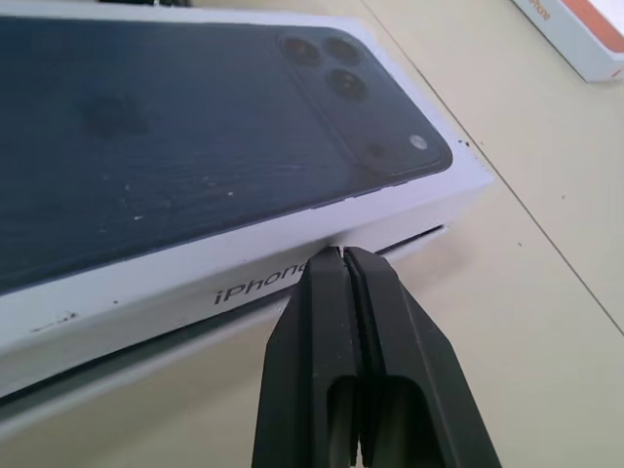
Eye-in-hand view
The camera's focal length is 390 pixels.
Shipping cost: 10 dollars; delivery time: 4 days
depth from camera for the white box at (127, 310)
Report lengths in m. 0.075 metres
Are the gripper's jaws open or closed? The gripper's jaws look closed, with their tips together.
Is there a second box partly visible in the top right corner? Yes, part of another box shows in the top right corner.
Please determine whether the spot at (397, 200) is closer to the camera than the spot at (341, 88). yes
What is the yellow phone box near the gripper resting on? The box is white, not yellow; it's above a pale surface.
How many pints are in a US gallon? 8 pints
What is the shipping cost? The shipping cost is 10 dollars.
